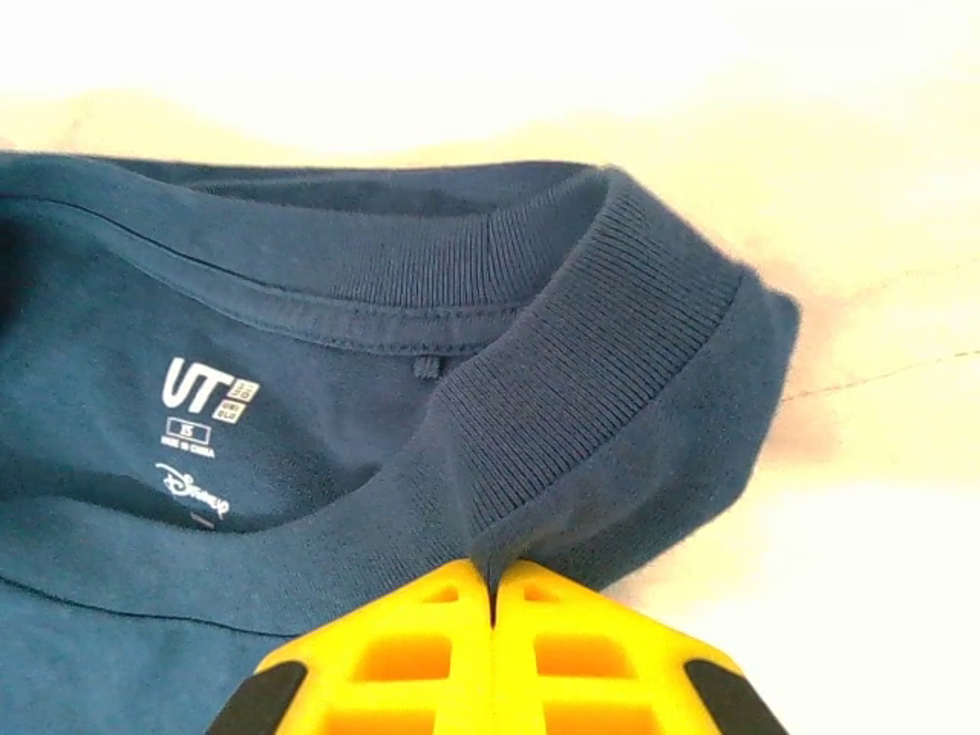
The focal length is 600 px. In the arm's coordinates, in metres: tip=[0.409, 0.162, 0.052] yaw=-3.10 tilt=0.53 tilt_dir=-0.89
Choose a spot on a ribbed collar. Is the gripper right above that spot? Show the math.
Ribbed collar: at (614, 354)
Spot straight below the gripper: (551, 523)
Offset right in the image ≈ 0.018 m
Offset up in the image ≈ 0.036 m
Image right, in the arm's axes = (cos(yaw), sin(yaw)) = (cos(-3.10), sin(-3.10)) = (-0.999, -0.042)
Image up, in the arm's axes = (-sin(yaw), cos(yaw)) = (0.042, -0.999)
Move = offset right * image right + offset up * image up = 0.018 * (-0.999, -0.042) + 0.036 * (0.042, -0.999) = (-0.016, -0.037) m
New position = tip + move = (0.409, 0.162) + (-0.016, -0.037) = (0.393, 0.125) m
Distance to move = sqrt((-0.016)^2 + (-0.037)^2) = 0.040 m
Lined up (within 0.02 m)? 0.040 >= 0.02, so no
